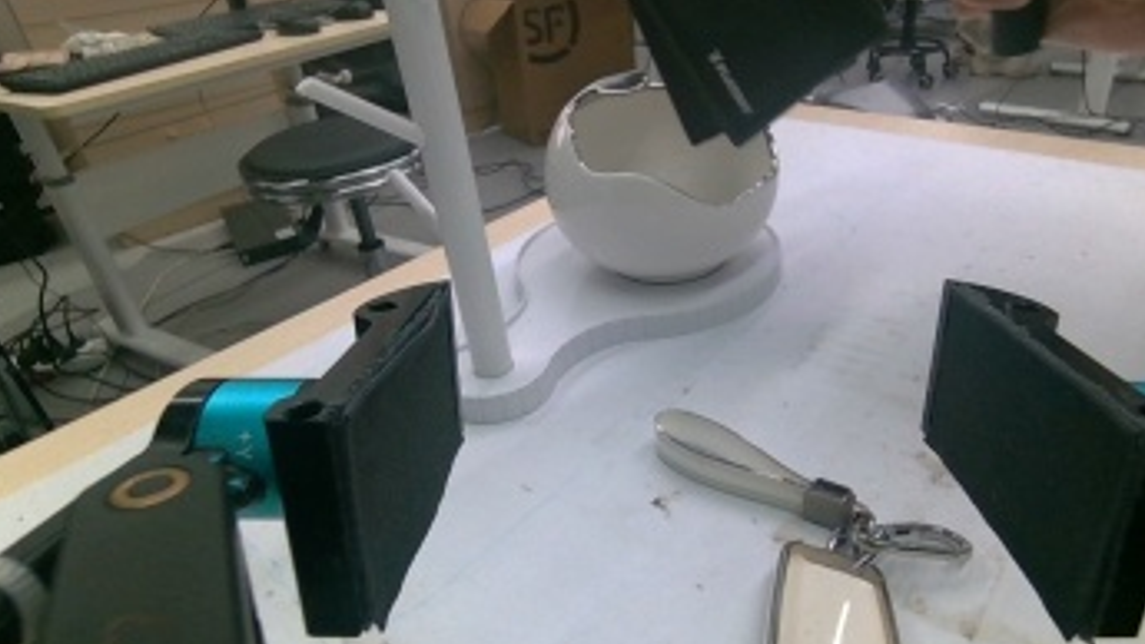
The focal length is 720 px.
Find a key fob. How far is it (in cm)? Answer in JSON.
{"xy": [831, 622], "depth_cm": 22.7}
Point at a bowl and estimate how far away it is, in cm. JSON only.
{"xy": [658, 200], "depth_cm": 36.5}
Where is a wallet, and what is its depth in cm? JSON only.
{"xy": [748, 14], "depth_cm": 29.7}
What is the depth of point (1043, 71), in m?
3.198
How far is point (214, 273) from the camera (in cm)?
201.5
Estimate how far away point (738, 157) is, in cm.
43.6
